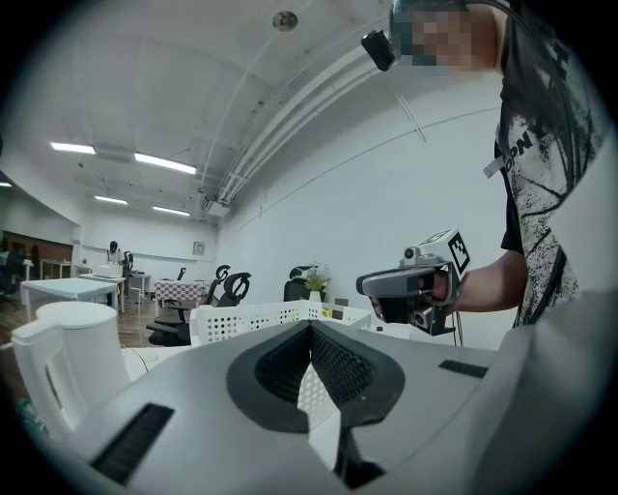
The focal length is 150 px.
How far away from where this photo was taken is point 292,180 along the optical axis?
199.7 cm

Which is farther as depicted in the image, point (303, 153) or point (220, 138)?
point (220, 138)

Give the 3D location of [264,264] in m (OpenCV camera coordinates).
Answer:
(-0.719, 0.233, 2.302)

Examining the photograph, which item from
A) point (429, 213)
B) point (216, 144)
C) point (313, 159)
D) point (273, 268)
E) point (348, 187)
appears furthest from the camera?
point (216, 144)

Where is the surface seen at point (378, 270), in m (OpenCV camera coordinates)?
(0.520, 0.151, 1.027)

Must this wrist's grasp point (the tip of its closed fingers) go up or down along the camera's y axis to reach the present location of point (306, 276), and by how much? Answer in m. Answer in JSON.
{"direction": "down", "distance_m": 0.086}

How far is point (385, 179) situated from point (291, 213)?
1.223 m

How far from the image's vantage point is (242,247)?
314.0 centimetres

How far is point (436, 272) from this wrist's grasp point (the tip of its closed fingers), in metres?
0.187

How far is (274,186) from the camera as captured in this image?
2.353 metres

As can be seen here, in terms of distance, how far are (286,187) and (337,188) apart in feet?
3.237

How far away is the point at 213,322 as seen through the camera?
11.49 inches

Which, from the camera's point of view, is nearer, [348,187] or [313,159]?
[348,187]

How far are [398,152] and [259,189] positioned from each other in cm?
264.3

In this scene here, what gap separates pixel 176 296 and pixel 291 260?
2930mm

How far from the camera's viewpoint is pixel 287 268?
6.017 feet

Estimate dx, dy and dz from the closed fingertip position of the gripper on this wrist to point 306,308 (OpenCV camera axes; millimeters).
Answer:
(-15, 146, 364)

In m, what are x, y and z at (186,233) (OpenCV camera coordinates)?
(-4.705, -0.643, 4.684)

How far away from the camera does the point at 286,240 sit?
1.918 metres

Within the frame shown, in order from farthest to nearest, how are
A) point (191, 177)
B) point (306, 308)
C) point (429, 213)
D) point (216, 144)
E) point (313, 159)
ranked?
point (191, 177) > point (216, 144) > point (313, 159) > point (429, 213) > point (306, 308)

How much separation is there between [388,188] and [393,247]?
47.7 cm

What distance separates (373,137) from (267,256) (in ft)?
6.690

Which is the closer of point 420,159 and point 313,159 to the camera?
point 420,159

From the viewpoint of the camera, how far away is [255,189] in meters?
3.027

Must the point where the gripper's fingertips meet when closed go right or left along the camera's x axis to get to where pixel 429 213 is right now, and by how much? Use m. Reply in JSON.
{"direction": "right", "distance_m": 0.795}

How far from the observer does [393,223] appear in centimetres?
97.4

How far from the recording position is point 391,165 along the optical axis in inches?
39.37
